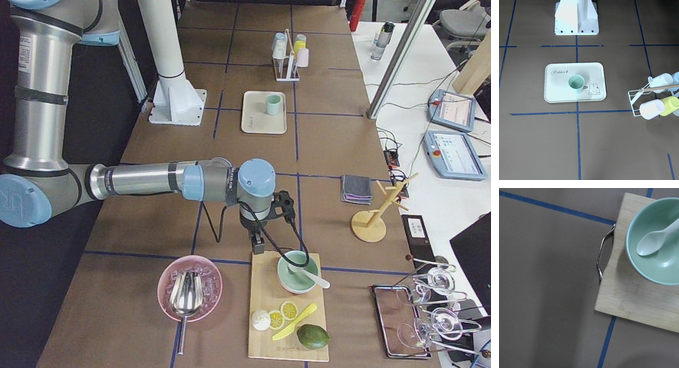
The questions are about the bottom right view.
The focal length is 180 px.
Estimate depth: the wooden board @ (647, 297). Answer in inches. 13.3 inches
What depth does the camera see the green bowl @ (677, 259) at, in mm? 305 millimeters
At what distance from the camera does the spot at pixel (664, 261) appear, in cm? 31.5 centimeters
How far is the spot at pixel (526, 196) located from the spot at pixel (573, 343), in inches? 12.5 inches
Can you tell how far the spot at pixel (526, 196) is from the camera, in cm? 37.3 centimeters
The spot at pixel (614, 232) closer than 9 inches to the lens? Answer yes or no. No
